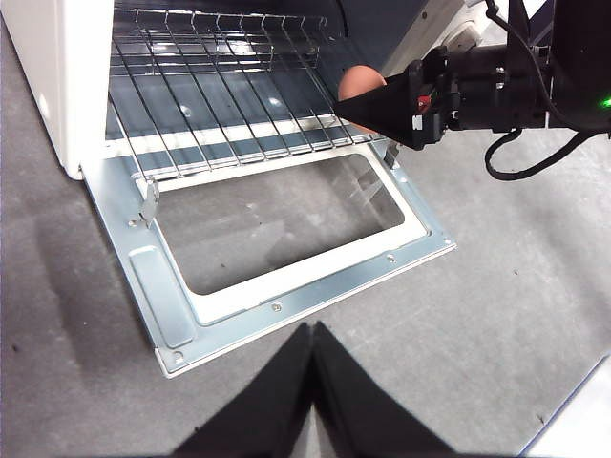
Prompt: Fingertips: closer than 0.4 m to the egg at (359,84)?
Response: yes

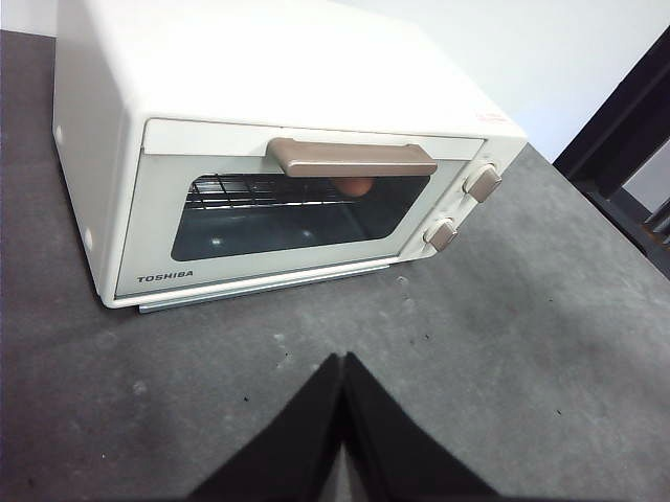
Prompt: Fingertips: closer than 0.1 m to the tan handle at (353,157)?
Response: no

